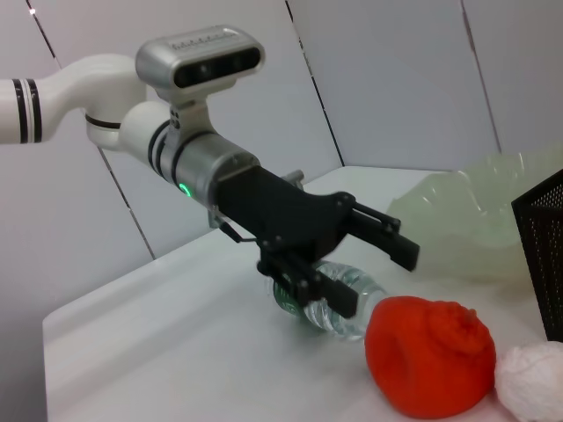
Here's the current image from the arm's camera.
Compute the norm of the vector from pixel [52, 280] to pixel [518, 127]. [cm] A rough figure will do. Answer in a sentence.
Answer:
Pixel [52, 280] and pixel [518, 127] sit about 73 centimeters from each other.
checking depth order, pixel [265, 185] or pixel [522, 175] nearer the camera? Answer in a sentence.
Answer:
Comparing how far pixel [265, 185] and pixel [522, 175] are from the camera, the nearer is pixel [265, 185].
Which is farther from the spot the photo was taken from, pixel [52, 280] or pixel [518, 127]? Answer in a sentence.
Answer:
Measured from the camera, the farther of pixel [52, 280] and pixel [518, 127] is pixel [52, 280].
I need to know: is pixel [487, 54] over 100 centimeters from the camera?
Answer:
no
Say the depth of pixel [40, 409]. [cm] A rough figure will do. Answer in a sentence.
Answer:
In this image, the depth of pixel [40, 409] is roughly 88 centimeters.
